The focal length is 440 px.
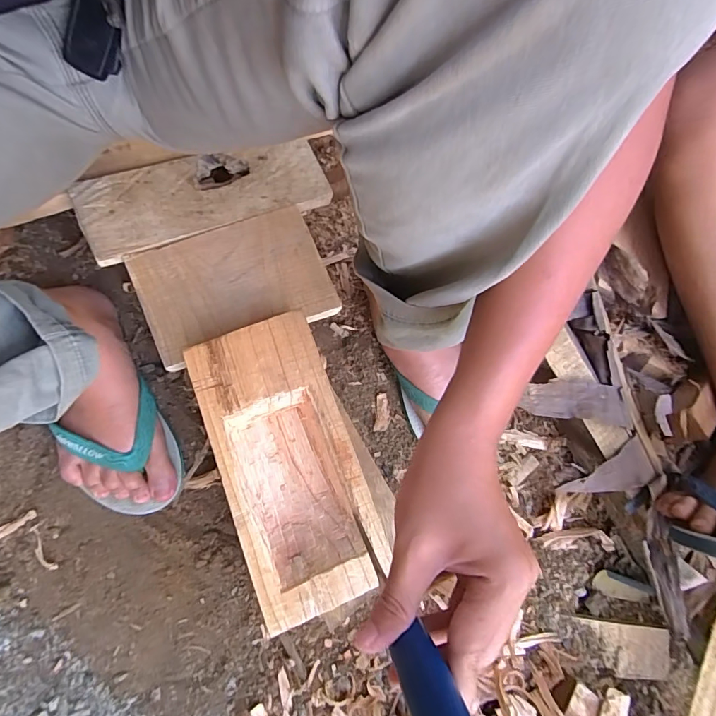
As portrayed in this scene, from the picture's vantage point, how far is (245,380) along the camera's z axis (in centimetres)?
40.6

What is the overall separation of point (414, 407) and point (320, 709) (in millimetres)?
310

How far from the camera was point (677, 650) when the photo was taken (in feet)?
1.760

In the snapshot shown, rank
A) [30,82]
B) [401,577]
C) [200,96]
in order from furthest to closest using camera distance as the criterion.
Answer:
[30,82] > [200,96] > [401,577]

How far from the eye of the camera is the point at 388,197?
207 millimetres

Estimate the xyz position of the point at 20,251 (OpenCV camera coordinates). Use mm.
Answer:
(-388, -123, 509)

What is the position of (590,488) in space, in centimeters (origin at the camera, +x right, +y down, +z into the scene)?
(25.6, 14.3, 48.7)

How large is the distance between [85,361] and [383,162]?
0.980 ft

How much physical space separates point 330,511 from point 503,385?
0.760 ft

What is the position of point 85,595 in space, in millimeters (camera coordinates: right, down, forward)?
(-262, 228, 425)

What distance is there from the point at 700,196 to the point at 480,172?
46.6 cm

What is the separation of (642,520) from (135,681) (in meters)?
0.546

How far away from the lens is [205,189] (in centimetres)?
48.8

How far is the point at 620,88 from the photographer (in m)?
0.134

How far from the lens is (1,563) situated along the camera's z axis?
42.2 centimetres

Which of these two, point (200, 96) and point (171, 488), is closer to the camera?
point (200, 96)

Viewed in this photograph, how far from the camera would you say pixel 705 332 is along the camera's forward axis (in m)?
0.504

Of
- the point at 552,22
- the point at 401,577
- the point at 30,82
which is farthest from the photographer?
the point at 30,82

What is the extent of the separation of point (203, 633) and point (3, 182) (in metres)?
0.423

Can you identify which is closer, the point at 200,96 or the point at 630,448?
the point at 200,96

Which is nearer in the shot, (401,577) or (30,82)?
(401,577)

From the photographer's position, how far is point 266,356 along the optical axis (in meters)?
0.415

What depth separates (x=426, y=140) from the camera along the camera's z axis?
16.4 cm
